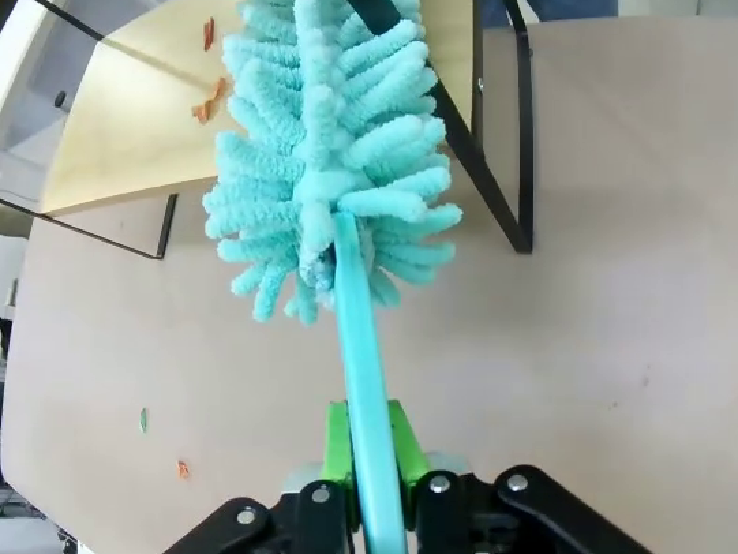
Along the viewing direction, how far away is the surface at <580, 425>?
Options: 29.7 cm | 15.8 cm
29.7 cm
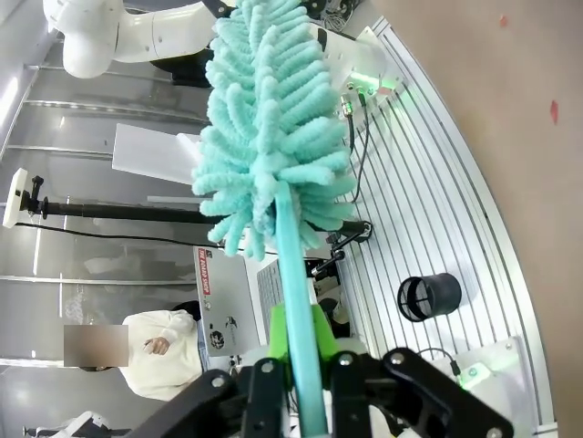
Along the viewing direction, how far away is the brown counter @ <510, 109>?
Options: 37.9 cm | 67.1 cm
37.9 cm
